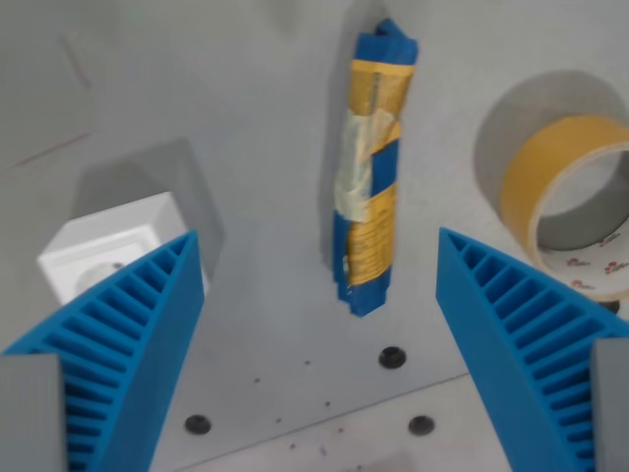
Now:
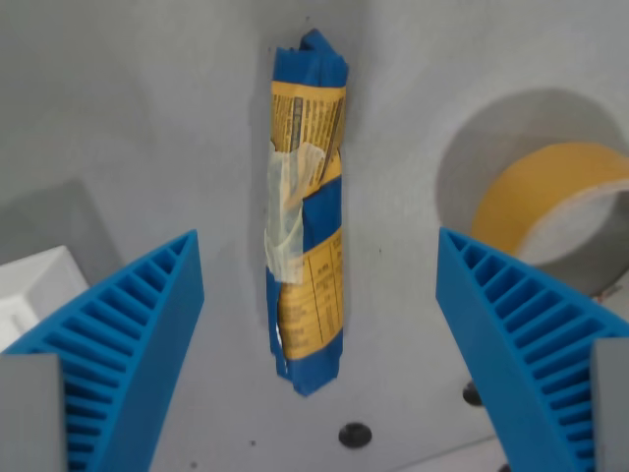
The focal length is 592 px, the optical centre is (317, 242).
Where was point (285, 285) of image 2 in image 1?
[354, 223]
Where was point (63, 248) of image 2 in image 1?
[169, 193]
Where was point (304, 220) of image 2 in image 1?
[372, 171]
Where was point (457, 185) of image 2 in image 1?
[491, 148]
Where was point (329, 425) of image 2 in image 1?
[371, 347]
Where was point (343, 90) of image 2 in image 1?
[413, 67]
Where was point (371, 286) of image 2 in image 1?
[416, 231]
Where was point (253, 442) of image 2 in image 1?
[307, 363]
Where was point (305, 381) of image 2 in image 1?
[361, 303]
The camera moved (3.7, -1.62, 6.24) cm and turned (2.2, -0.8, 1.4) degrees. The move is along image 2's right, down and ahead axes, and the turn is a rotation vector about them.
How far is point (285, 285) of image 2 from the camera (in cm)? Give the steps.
Match in image 1: (354, 223)
Lens distortion: small
Corrected for the turn = (354, 223) rotated by (-2.2, 0.8, -1.4) degrees = (362, 245)
Disparity in x = 362 − 285 = 77 px
Pixels from centre = 362 − 317 = 45 px
Depth = (focal length × move right − pixels from centre × move ahead) / disparity = (592 × 3.7 − 45 × 6.24) / 77 = (2190.4 − 280.8) / 77 = 1909.6 / 77 = 24.8 cm
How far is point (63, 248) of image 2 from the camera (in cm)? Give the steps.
Match in image 1: (169, 193)
Lens distortion: small
Corrected for the turn = (169, 193) rotated by (-2.2, 0.8, -1.4) degrees = (177, 219)
Disparity in x = 177 − 63 = 114 px
Pixels from centre = 177 − 317 = -140 px
Depth = (focal length × move right − pixels from centre × move ahead) / disparity = (592 × 3.7 − (-140) × 6.24) / 114 = (2190.4 − (-873.6)) / 114 = 3064 / 114 = 26.9 cm
